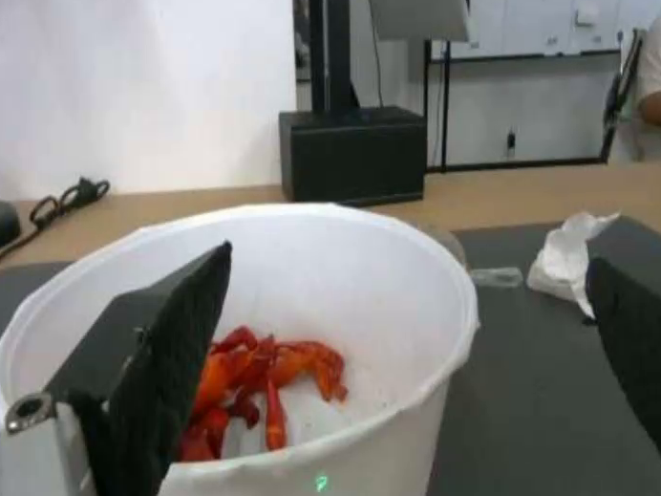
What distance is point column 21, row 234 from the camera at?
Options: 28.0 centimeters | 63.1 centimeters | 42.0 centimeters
63.1 centimeters
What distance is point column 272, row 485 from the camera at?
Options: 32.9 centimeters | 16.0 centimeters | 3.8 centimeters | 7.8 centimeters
16.0 centimeters
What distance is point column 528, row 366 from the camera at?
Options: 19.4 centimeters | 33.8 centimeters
33.8 centimeters
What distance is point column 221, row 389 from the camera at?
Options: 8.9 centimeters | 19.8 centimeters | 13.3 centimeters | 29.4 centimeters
29.4 centimeters
